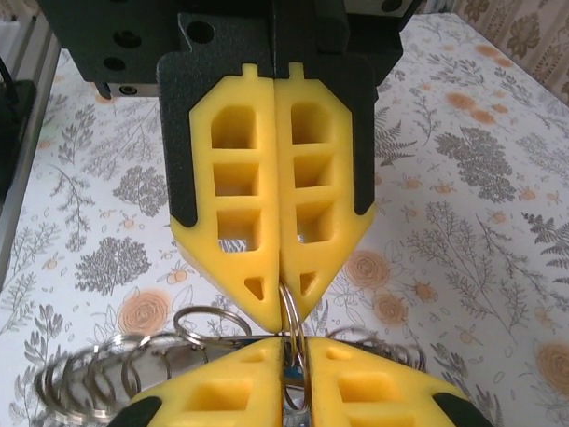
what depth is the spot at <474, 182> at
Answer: approx. 40.9cm
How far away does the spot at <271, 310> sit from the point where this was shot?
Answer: approx. 8.8cm
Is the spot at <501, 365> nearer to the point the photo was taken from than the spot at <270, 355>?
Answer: no
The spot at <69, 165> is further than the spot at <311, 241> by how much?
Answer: approx. 29.0cm
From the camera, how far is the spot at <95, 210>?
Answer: approx. 36.2cm
